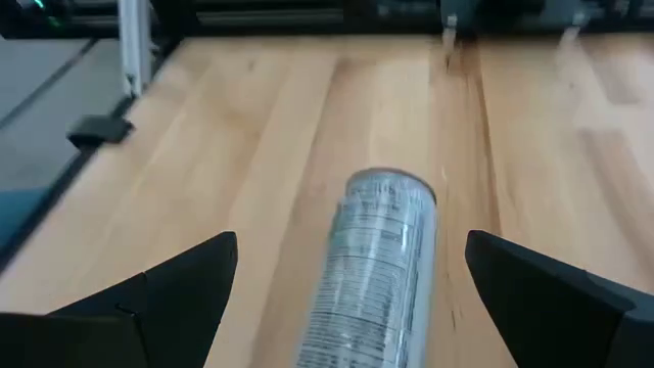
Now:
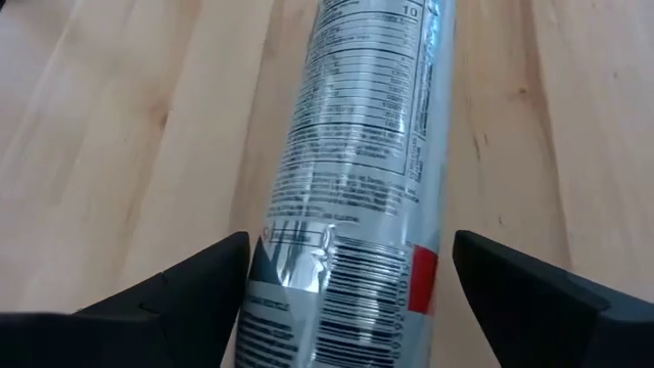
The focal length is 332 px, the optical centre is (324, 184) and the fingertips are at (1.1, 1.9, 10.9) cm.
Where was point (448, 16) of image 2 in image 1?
[428, 235]
